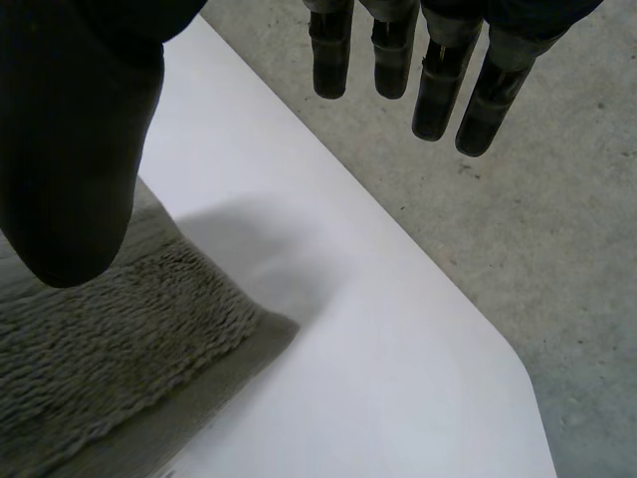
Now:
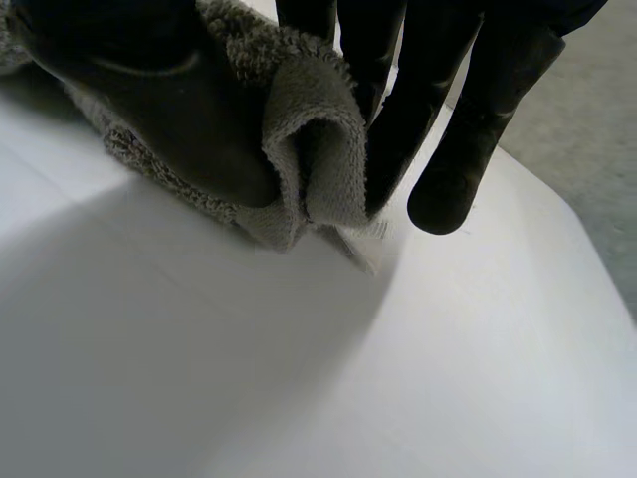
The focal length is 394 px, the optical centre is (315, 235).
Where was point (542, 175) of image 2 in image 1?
[499, 324]
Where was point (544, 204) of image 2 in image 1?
[495, 374]
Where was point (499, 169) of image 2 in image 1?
[449, 325]
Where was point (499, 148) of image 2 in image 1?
[455, 288]
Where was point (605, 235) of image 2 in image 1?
[559, 402]
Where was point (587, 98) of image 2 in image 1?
[553, 254]
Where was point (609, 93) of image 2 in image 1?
[576, 254]
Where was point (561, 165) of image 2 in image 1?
[520, 318]
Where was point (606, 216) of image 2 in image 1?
[562, 382]
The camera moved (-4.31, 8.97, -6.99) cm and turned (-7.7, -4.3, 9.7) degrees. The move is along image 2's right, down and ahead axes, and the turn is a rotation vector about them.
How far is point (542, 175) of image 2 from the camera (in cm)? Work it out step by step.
Match in image 1: (499, 324)
Lens distortion: small
With the camera's turn undone = (499, 324) rotated by (7.7, 4.3, -9.7) degrees = (541, 237)
Disparity in y = 237 − 175 = 62 px
Pixels from centre = 237 − 235 = 2 px
Depth = (focal length × move down − pixels from centre × move ahead) / disparity = (394 × 8.97 − 2 × (-6.99)) / 62 = (3534.18 − (-13.98)) / 62 = 3548.16 / 62 = 57.2 cm
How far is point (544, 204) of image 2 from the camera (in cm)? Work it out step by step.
Match in image 1: (495, 374)
Lens distortion: small
With the camera's turn undone = (495, 374) rotated by (7.7, 4.3, -9.7) degrees = (542, 287)
Disparity in y = 287 − 204 = 83 px
Pixels from centre = 287 − 235 = 52 px
Depth = (focal length × move down − pixels from centre × move ahead) / disparity = (394 × 8.97 − 52 × (-6.99)) / 83 = (3534.18 − (-363.48)) / 83 = 3897.66 / 83 = 47.0 cm
